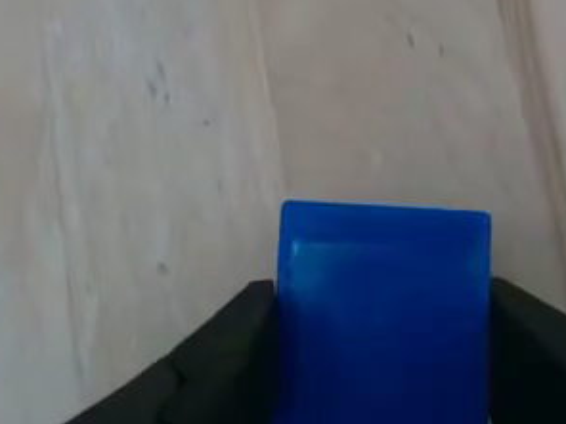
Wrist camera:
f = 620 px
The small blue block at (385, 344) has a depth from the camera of 9.1 centimetres.
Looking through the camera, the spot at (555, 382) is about 7.3 centimetres away.
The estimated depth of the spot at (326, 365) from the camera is 9.2 centimetres.
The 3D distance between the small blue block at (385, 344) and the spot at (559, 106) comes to 5.2 centimetres.
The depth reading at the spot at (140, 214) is 11.8 centimetres.
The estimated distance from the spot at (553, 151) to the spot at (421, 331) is 4.0 centimetres.
